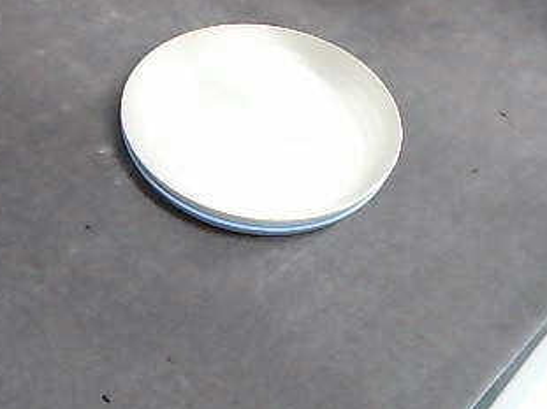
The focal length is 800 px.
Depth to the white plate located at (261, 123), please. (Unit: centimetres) 60.0 centimetres
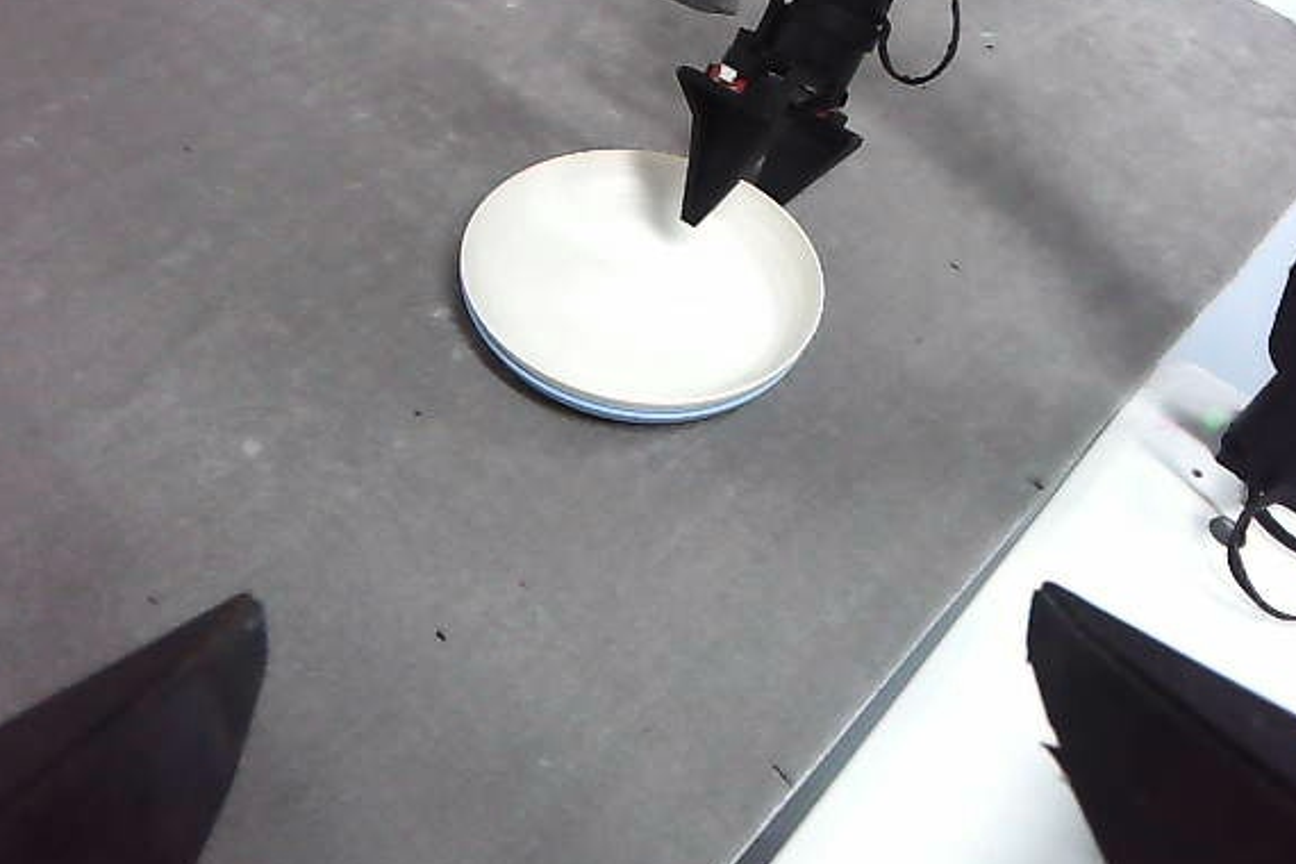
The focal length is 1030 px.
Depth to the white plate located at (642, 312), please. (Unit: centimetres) 58.2 centimetres
